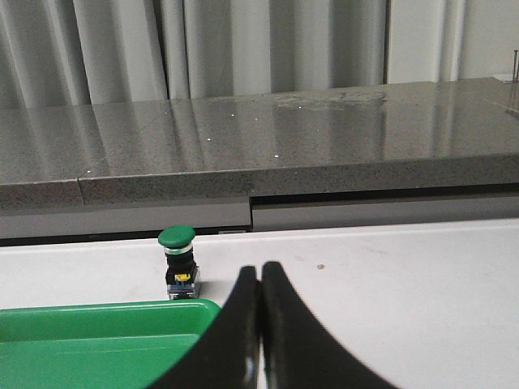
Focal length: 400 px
How much do the fingers need to go left or right to get in line with the green button @ [175, 237]? Roughly is fine. Reply in plain English.
=> From here, 89 mm to the left.
How far forward must the end effector still travel before its fingertips draw level with the green button @ [175, 237]? Roughly is fine. Reply in plain English.
=> Approximately 267 mm.
